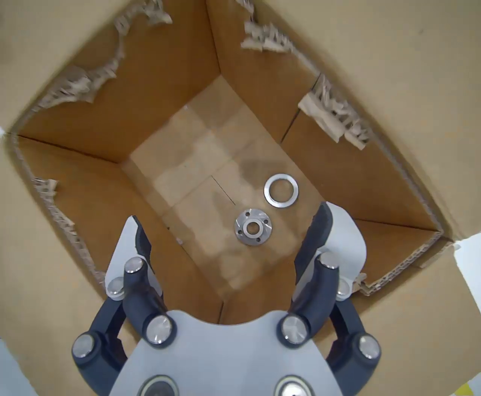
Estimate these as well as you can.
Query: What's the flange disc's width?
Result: 0.057 m
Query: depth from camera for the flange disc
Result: 0.282 m
